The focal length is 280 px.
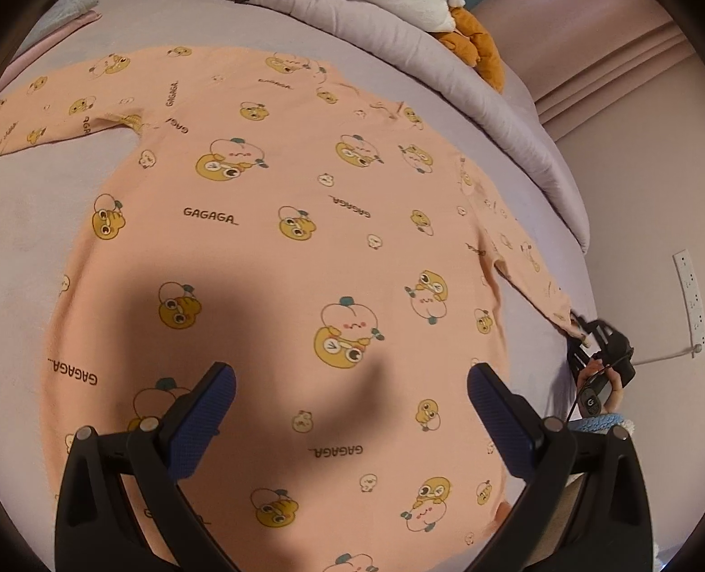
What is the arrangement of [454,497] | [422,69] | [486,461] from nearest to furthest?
[454,497]
[486,461]
[422,69]

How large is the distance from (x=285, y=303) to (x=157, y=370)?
0.261 feet

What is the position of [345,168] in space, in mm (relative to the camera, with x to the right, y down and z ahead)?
(-6, -95, 211)

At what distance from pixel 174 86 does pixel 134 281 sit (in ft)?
0.571

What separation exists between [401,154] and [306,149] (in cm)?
11.2

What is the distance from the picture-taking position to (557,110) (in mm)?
936

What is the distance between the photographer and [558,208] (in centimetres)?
57.6

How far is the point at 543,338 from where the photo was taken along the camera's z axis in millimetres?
318

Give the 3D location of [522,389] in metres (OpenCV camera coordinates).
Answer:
(0.191, 0.116, 0.254)

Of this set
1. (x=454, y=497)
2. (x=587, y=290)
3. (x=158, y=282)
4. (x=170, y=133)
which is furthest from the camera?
(x=587, y=290)

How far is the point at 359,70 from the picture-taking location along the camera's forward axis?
300mm

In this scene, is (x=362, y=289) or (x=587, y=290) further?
(x=587, y=290)

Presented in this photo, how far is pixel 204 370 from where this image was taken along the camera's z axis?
0.118 metres

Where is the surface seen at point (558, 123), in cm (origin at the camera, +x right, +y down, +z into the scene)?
(114.0, -91.1, 101.5)

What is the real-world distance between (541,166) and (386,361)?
61.2 centimetres

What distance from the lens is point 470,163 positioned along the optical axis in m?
0.340

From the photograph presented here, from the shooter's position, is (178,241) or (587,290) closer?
(178,241)

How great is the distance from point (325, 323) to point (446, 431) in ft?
0.411

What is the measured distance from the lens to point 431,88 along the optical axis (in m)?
0.399

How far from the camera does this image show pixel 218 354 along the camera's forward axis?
124 millimetres

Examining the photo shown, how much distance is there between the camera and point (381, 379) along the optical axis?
0.168 m

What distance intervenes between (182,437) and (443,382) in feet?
0.588

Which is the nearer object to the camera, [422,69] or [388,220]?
[388,220]
